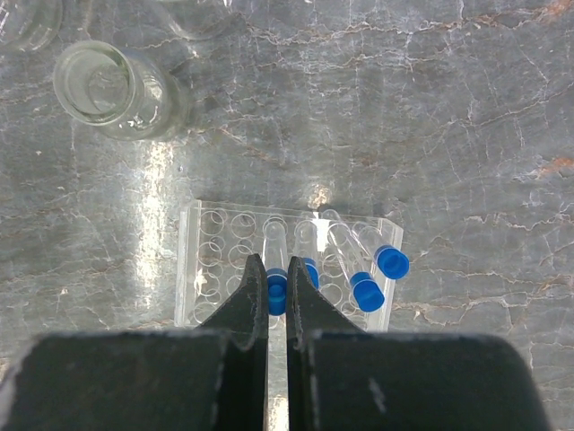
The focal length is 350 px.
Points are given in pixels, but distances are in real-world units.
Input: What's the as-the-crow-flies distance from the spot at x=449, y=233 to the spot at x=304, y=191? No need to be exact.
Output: 0.11 m
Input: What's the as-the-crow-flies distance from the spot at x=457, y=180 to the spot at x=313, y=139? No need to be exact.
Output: 0.10 m
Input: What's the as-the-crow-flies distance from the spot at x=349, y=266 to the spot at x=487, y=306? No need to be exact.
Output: 0.11 m
